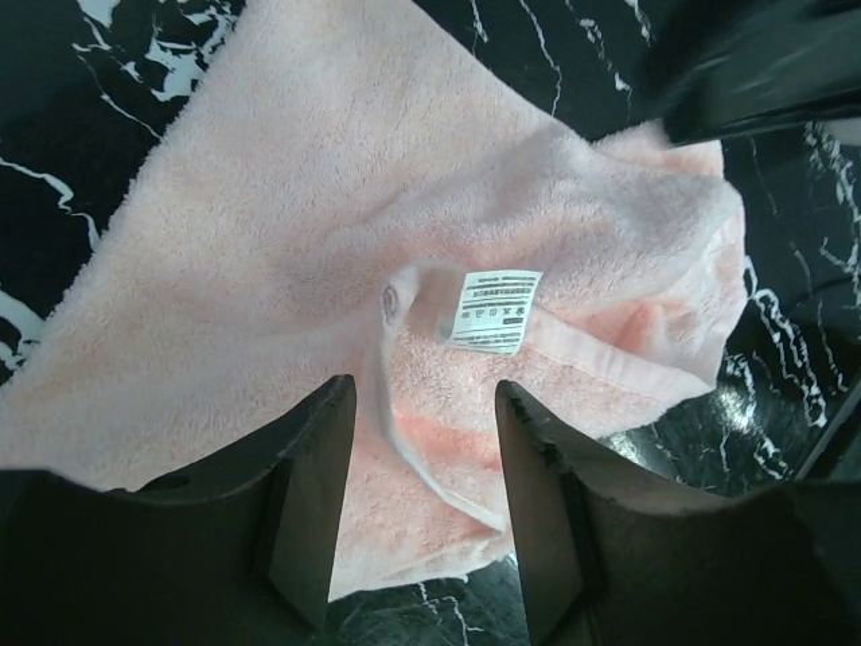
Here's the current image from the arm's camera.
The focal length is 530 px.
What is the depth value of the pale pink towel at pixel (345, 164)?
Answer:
Maybe 21.3 cm.
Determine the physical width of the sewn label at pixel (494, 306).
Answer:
I'd estimate 2.3 cm.
